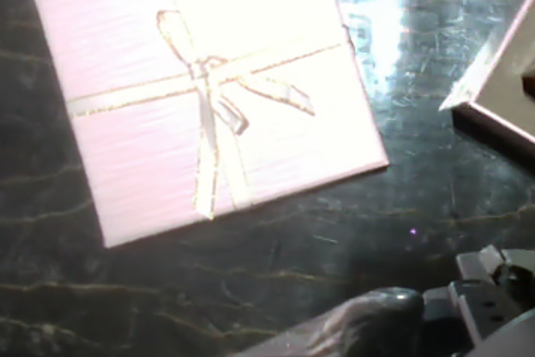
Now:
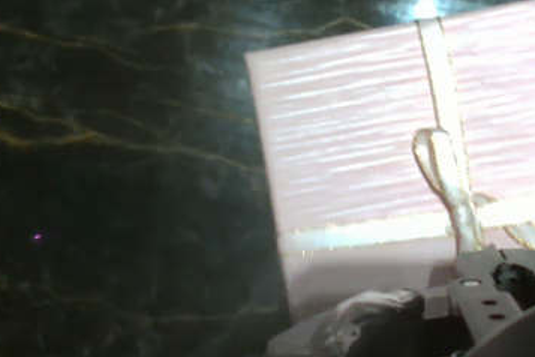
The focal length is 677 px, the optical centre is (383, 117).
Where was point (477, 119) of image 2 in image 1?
[206, 1]
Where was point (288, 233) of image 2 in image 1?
[74, 100]
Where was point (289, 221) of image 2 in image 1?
[74, 92]
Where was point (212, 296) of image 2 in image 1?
[38, 162]
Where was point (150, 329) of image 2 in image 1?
out of view
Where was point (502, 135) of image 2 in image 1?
[226, 11]
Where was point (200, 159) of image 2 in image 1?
[17, 61]
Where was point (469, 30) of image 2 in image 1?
out of view
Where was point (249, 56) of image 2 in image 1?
out of view
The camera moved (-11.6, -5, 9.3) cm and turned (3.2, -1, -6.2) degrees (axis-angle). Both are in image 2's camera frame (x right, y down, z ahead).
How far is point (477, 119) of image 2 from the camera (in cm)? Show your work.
Same point in image 1: (206, 1)
Lens distortion: small
Without the rotation = (206, 1) rotated by (-3.2, 1, 6.2) degrees = (231, 22)
Parallax in x = 231 - 477 = -246 px
Pixels from centre = 231 - 383 = -152 px
Depth = (focal length × move right - pixels from centre × move ahead) / parallax = (677 × (-11.6) - (-152) × 9.3) / (-246) = (-7853.2 - (-1413.6)) / (-246) = -6439.6 / (-246) = 26.2 cm
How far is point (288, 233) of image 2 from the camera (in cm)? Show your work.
Same point in image 1: (74, 100)
Lens distortion: small
Without the rotation = (74, 100) rotated by (-3.2, 1, 6.2) degrees = (90, 105)
Parallax in x = 90 - 288 = -198 px
Pixels from centre = 90 - 383 = -293 px
Depth = (focal length × move right - pixels from centre × move ahead) / parallax = (677 × (-11.6) - (-293) × 9.3) / (-198) = (-7853.2 - (-2724.9)) / (-198) = -5128.3 / (-198) = 25.9 cm
